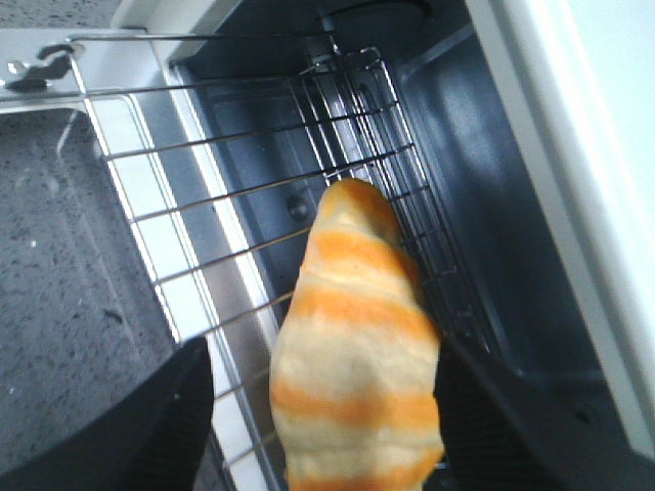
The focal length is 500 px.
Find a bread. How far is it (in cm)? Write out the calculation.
Position in the image: (353, 363)
Endpoints: (278, 338), (437, 332)
Apparent size = √((437 - 278)² + (338 - 332)²) = 159 px
Real size ≈ 5.8 cm
Depth = focal length · real size / apparent size = 500 · 5.8 / 159 = 18.2 cm
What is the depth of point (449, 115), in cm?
31.1
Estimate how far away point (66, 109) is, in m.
0.21
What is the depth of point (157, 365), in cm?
23.6
